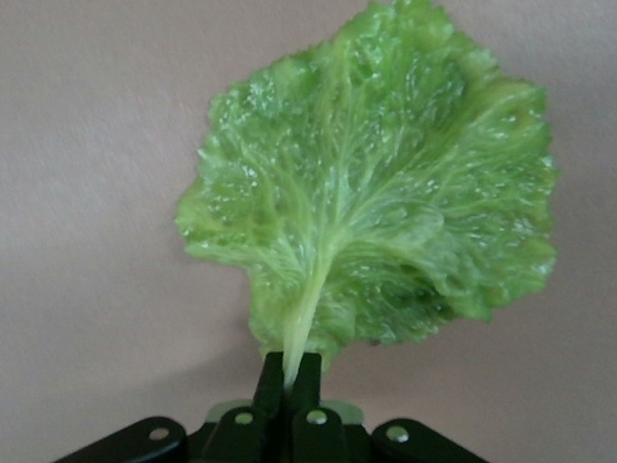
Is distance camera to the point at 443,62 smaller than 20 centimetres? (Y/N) Y
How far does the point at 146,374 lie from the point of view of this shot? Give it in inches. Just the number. 7
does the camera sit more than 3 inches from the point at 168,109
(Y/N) Y
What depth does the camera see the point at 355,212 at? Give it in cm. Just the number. 14
